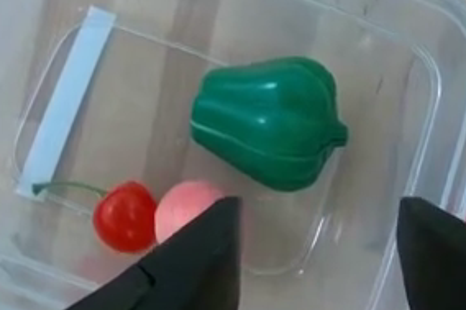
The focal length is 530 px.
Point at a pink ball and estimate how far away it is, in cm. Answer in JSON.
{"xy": [186, 202], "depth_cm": 19.2}
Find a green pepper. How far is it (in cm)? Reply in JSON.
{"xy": [269, 123], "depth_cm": 18.4}
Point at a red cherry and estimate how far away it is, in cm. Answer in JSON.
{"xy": [125, 215], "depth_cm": 19.7}
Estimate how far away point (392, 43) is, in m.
0.235
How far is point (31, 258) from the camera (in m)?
0.207
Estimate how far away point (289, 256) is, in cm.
21.7
